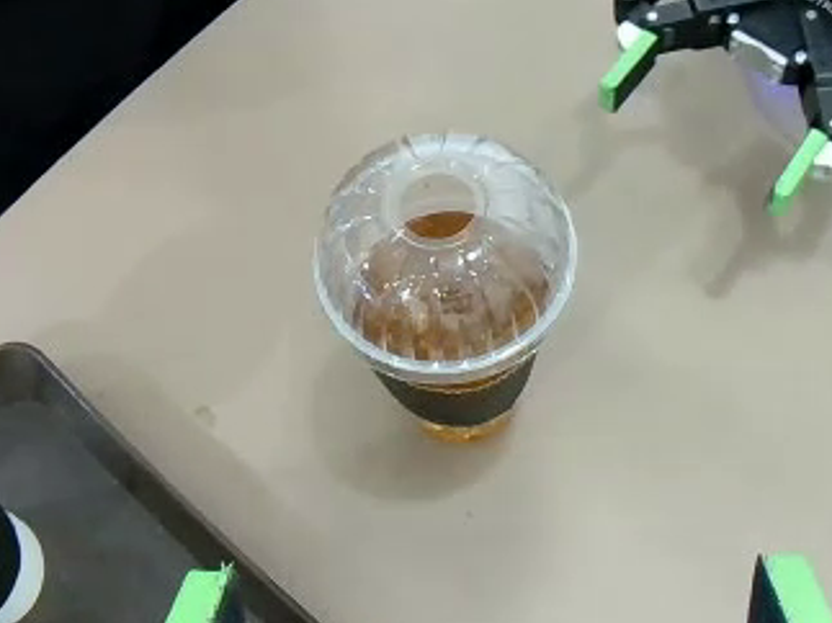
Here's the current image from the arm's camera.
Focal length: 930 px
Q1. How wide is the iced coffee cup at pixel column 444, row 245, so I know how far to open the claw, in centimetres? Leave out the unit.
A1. 8.4

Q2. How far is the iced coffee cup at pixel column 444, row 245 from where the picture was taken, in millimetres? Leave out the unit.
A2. 300

